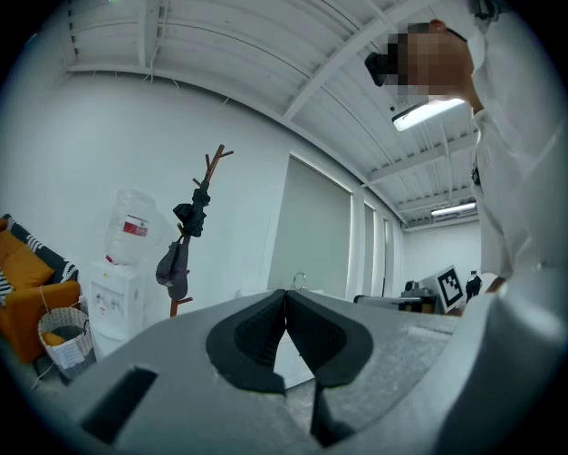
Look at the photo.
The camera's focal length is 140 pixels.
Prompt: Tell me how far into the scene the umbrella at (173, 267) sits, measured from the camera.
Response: Approximately 0.50 metres.

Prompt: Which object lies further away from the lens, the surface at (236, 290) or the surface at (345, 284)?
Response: The surface at (345, 284) is the more distant one.

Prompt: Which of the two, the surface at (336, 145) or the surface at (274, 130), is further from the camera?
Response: That would be the surface at (336, 145).

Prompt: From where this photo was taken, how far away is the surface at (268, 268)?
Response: It's roughly 1.27 metres from the lens.

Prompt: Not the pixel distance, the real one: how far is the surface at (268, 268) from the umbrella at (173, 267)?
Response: Around 0.87 metres, point to point.

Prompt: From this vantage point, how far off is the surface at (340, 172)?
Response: It's roughly 2.21 metres from the lens.

